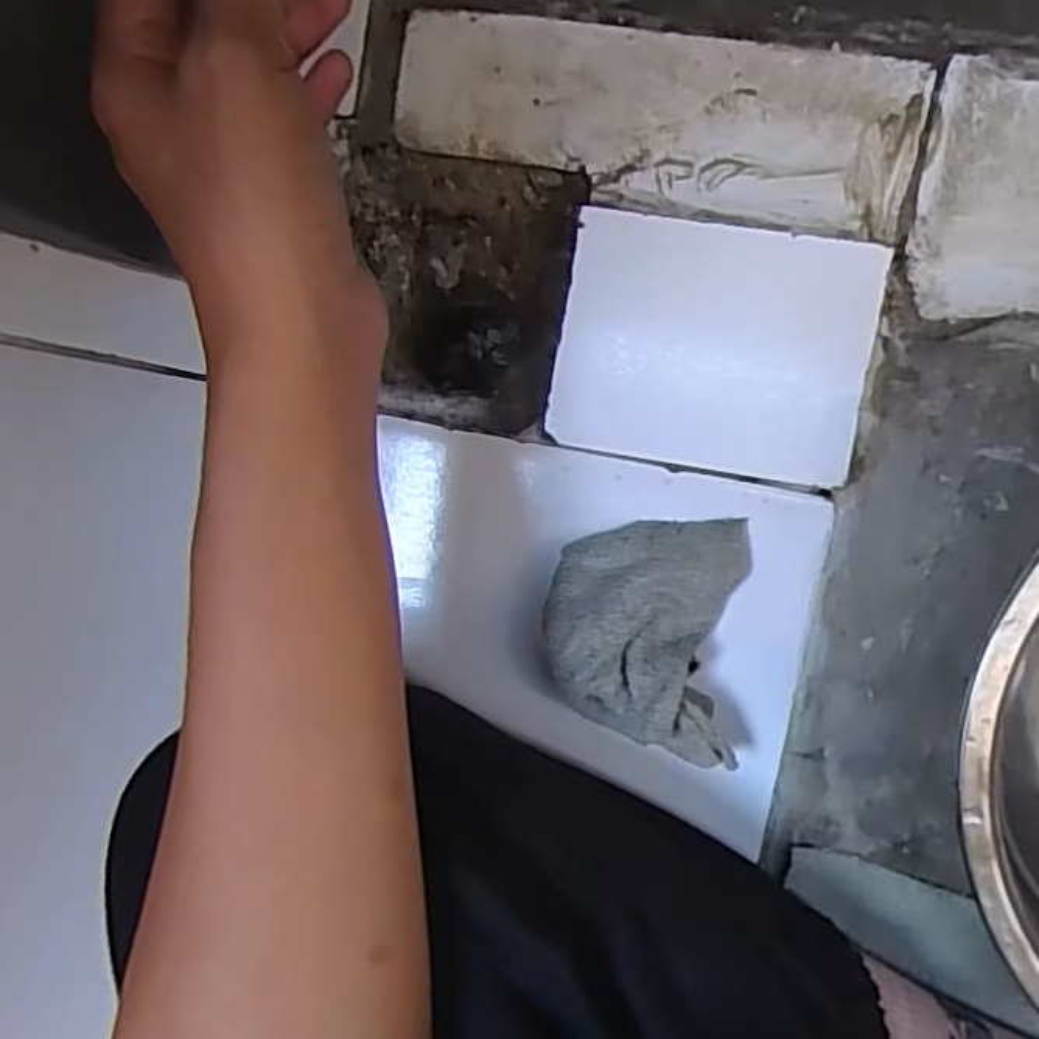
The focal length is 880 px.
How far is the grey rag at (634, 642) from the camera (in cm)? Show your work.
Endpoints: (698, 521), (700, 767)
True size ≈ 9.4 cm
Size in pixels = √((700 − 698)² + (767 − 521)²) = 246 px
Depth = focal length × true size / size in pixels = 880 × 9.4 / 246 = 33.6 cm
